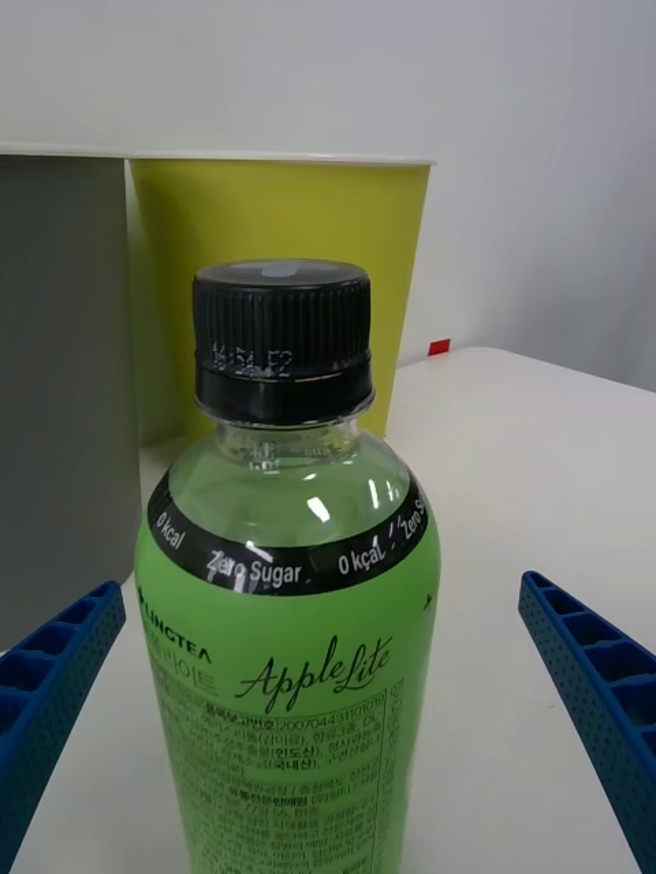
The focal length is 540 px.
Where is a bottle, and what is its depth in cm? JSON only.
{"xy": [289, 615], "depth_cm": 8.5}
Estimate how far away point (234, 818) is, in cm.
11.0
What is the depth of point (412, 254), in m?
0.351
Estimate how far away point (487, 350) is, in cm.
74.7
